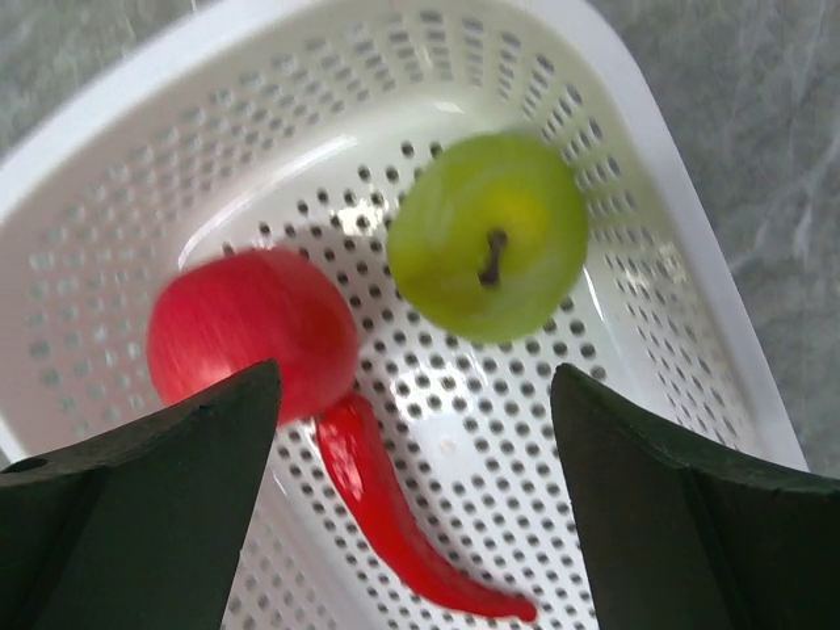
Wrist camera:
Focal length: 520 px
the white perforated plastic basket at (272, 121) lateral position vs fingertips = 5.4 cm left
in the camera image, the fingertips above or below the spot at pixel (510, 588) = above
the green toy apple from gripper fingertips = 4.2 cm
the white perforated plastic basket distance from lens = 18.9 cm
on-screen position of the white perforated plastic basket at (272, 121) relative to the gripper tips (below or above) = above
